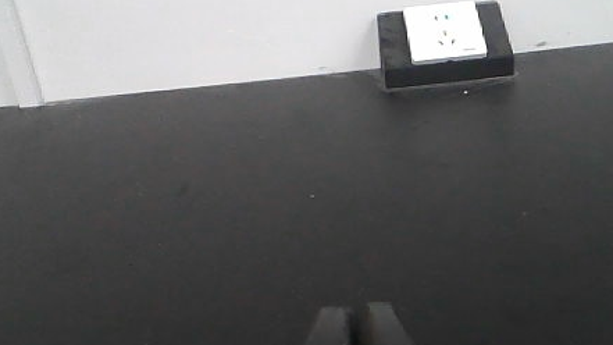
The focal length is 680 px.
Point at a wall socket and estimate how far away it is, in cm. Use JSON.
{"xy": [445, 32], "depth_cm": 80.1}
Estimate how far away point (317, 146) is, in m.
0.641
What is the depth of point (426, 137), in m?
0.641
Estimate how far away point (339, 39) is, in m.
0.857
